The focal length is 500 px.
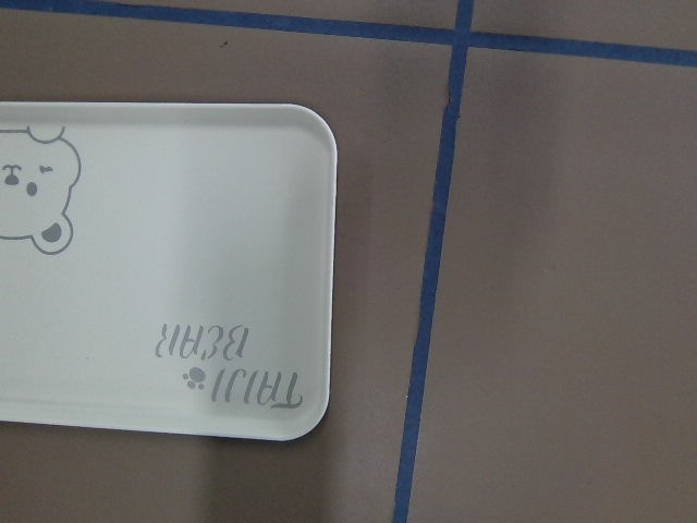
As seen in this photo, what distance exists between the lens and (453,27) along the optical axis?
333 mm

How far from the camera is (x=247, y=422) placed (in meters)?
0.347

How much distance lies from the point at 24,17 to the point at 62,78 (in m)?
0.053

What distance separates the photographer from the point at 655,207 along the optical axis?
1.069ft

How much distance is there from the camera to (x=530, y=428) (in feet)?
1.099

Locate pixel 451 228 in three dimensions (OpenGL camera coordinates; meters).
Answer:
(0.068, 0.021, -0.336)

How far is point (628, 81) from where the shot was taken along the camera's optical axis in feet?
1.068

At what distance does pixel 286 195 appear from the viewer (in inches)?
13.47

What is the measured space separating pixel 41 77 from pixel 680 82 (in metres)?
0.433

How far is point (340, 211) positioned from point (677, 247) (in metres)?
0.221

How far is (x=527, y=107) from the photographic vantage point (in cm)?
33.1

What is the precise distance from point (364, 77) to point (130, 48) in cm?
16.5

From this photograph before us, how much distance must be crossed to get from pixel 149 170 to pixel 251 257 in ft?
0.307

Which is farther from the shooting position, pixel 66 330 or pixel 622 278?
pixel 66 330

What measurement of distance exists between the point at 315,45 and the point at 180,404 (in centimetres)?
26.4

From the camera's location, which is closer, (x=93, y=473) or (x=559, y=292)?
(x=559, y=292)

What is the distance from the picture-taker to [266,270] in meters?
0.345

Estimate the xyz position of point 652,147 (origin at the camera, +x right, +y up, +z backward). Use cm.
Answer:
(19.6, 7.3, -32.5)

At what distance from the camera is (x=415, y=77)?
0.336 m

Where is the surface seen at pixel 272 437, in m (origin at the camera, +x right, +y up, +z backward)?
(-0.052, -0.120, -0.342)
